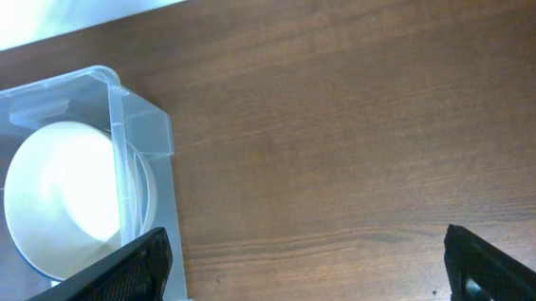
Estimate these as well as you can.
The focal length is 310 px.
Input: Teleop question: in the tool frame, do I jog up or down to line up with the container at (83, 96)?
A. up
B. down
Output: B.
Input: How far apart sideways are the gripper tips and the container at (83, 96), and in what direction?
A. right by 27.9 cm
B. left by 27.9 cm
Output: B.
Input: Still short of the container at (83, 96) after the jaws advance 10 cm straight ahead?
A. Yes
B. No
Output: A.
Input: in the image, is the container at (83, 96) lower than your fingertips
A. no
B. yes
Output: A.
